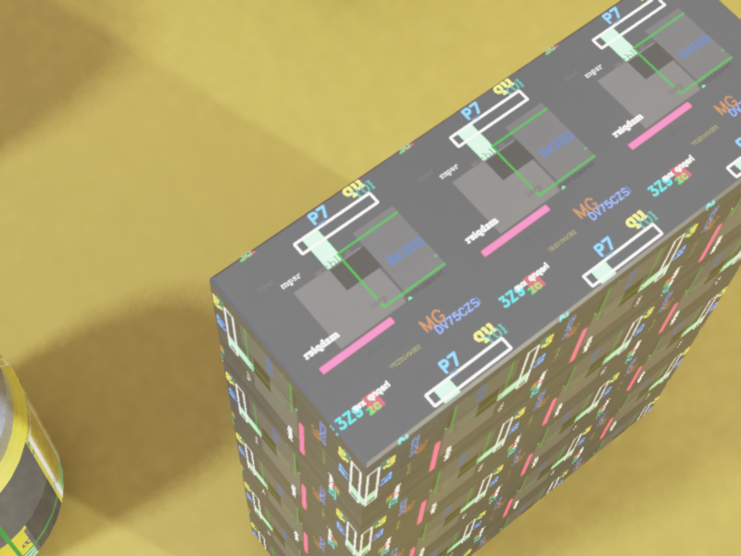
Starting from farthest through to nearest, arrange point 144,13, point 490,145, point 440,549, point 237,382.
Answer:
point 144,13, point 440,549, point 237,382, point 490,145

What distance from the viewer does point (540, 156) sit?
0.347m

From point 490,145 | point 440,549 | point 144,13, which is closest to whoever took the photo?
point 490,145

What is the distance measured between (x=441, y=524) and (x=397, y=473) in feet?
0.335

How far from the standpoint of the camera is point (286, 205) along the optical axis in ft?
1.966

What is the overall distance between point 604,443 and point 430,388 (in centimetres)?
24.5

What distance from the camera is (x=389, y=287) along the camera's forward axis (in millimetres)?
328

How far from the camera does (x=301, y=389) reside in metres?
0.316

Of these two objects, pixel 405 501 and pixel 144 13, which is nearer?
pixel 405 501

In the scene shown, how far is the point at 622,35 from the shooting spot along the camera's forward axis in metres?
0.365

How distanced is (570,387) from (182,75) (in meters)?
0.299

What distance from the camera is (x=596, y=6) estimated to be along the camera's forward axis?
65.4 centimetres

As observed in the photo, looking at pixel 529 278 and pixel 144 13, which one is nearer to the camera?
pixel 529 278

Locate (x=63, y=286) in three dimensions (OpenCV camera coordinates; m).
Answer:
(-0.133, 0.004, 0.578)

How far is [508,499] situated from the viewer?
1.595ft

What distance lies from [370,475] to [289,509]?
0.385 feet

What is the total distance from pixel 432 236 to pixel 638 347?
0.122m

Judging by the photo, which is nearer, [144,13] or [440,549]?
[440,549]

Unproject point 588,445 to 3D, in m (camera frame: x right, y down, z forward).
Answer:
(0.085, 0.065, 0.518)

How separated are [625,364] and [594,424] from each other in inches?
2.28

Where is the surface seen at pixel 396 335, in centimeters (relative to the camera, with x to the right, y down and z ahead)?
(0.6, 1.4, 32.3)

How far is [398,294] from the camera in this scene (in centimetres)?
32.8

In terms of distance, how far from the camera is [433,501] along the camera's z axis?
393mm
